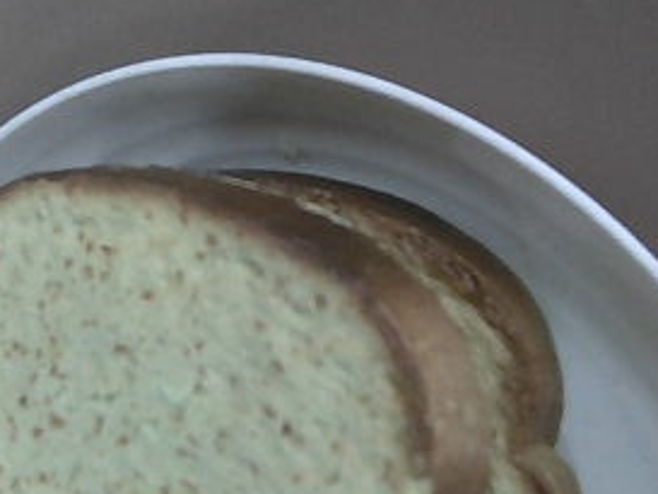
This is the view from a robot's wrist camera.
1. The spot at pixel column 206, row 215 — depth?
That's 15.3 centimeters.
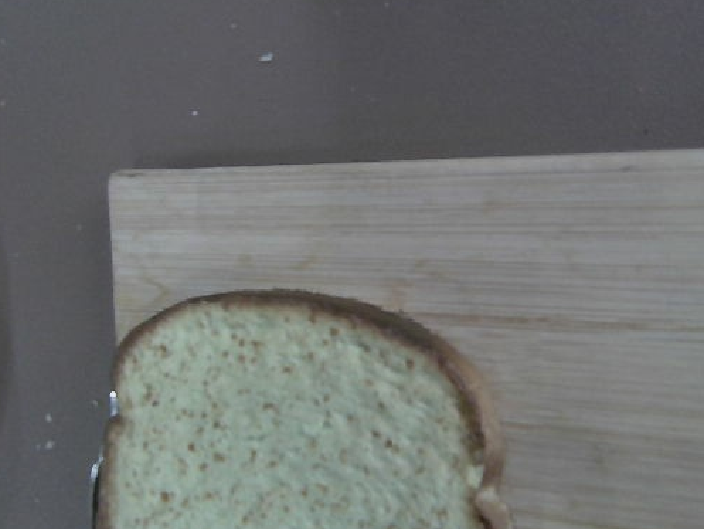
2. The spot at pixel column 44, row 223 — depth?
That's 23.2 centimeters.
